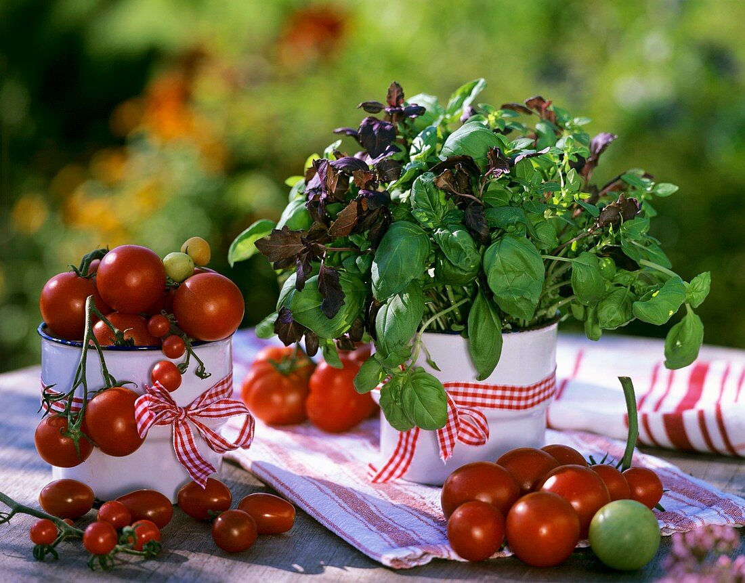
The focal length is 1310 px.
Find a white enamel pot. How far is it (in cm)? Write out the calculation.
Location: (158, 439)
Edge pixels: (43, 324), (180, 486)
Span in pixels = sqrt((180 - 43)**2 + (486 - 324)**2) = 212 px
Real span ~ 15.6 cm
Distance = focal length * real span / span in pixels = 1310 * 15.6 / 212 = 96.4 cm
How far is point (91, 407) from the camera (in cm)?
92.5
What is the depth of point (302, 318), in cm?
94.4
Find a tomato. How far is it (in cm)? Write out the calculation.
Location: (542, 529)
Edge pixels: (534, 492), (551, 566)
Span in pixels = sqrt((551 - 534)**2 + (566 - 492)**2) = 76 px
Real span ~ 5.0 cm
Distance = focal length * real span / span in pixels = 1310 * 5.0 / 76 = 86.2 cm
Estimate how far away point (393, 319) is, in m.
0.911
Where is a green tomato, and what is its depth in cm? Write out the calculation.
Location: (624, 535)
Edge pixels: (604, 506), (645, 563)
Span in pixels = sqrt((645 - 604)**2 + (563 - 506)**2) = 70 px
Real span ~ 4.7 cm
Distance = focal length * real span / span in pixels = 1310 * 4.7 / 70 = 88.0 cm
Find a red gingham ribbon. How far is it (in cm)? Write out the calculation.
Location: (464, 420)
Edge pixels: (370, 472), (554, 371)
Span in pixels = sqrt((554 - 370)**2 + (472 - 371)**2) = 210 px
Real span ~ 15.9 cm
Distance = focal length * real span / span in pixels = 1310 * 15.9 / 210 = 99.2 cm
